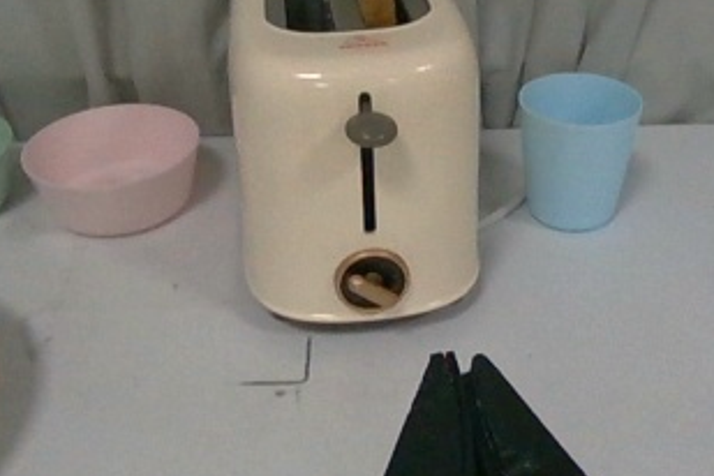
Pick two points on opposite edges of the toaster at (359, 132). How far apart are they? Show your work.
Actual size ≈ 12.3 cm
Edge pixels: (234, 132), (477, 132)
Size in the image = 477 - 234 = 243 px
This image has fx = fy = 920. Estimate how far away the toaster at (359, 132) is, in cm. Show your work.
Depth = focal length × actual size / size in the image = 920 × 12.3 / 243 = 46.6 cm
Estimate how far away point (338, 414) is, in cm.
45.4
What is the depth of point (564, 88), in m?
0.606
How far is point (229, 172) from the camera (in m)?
0.666
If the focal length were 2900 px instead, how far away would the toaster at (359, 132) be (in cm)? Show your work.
Depth = focal length × actual size / size in the image = 2900 × 12.3 / 243 = 146.8 cm
